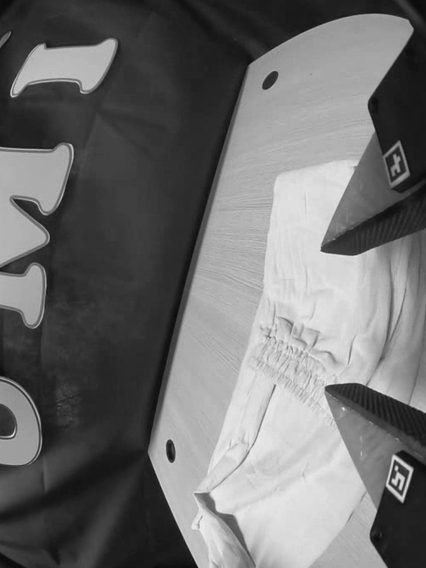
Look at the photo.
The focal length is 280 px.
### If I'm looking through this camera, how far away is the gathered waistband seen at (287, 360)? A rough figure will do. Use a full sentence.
Along the camera's viewing axis, the gathered waistband seen at (287, 360) is 252 mm out.

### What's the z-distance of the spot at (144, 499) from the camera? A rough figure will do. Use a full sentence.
From the lens, the spot at (144, 499) is about 579 mm away.

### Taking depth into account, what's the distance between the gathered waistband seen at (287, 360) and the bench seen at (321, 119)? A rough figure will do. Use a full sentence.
The segment joining the gathered waistband seen at (287, 360) and the bench seen at (321, 119) has a length of 343 mm.

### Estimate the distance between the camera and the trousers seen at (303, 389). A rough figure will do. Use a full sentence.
Looking through the camera, the trousers seen at (303, 389) are about 226 mm away.

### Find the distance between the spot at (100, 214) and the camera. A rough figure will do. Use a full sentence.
The range from the camera to the spot at (100, 214) is 476 mm.

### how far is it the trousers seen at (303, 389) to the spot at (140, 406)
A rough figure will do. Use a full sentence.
The vector from the trousers seen at (303, 389) to the spot at (140, 406) has a length of 510 mm.

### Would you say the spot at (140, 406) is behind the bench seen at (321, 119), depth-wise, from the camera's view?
Yes

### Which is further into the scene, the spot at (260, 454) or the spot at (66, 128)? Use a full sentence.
When the spot at (260, 454) and the spot at (66, 128) are compared by camera distance, the farther is the spot at (66, 128).

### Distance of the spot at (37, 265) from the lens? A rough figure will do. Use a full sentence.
The distance between the lens and the spot at (37, 265) is 401 mm.

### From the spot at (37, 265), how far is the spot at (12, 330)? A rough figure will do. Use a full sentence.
The estimated distance from the spot at (12, 330) to the spot at (37, 265) is 135 mm.

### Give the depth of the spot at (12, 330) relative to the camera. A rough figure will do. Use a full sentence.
Relative to the camera, the spot at (12, 330) sits at a depth of 368 mm.

